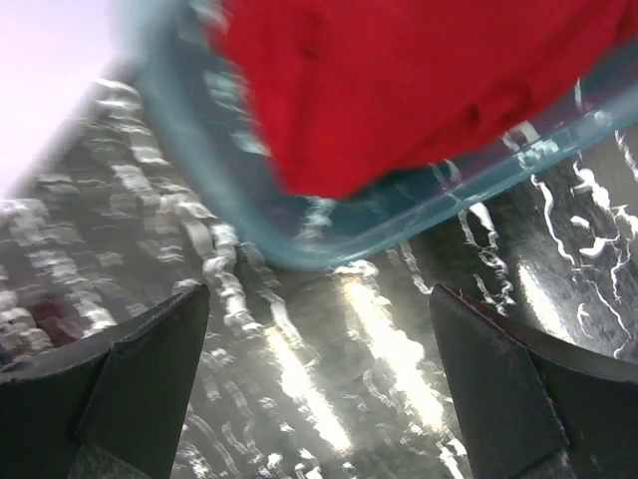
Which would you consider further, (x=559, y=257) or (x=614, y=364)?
(x=559, y=257)

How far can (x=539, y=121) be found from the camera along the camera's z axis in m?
0.25

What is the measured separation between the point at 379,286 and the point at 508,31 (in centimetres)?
19.7

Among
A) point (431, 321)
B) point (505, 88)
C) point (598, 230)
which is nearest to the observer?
point (505, 88)

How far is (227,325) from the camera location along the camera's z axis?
1.279 feet

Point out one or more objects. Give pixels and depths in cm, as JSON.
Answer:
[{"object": "red shirt", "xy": [399, 80], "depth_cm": 24.0}, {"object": "teal tub", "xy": [419, 215], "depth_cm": 29.6}]

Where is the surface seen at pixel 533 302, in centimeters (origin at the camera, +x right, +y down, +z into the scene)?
(15.4, 4.3, 28.3)

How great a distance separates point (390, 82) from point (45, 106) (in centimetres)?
32.3

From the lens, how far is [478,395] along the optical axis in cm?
10.6

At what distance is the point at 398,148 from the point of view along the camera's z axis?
26.0 centimetres

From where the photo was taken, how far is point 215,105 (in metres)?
0.33

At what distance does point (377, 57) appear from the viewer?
238 millimetres

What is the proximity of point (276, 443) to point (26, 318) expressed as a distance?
1.218ft

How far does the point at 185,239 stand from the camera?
0.38 meters

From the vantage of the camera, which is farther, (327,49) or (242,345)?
(242,345)

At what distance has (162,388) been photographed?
4.21 inches

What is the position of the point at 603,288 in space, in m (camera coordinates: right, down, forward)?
(0.193, 0.031, 0.265)

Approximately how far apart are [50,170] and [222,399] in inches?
12.27
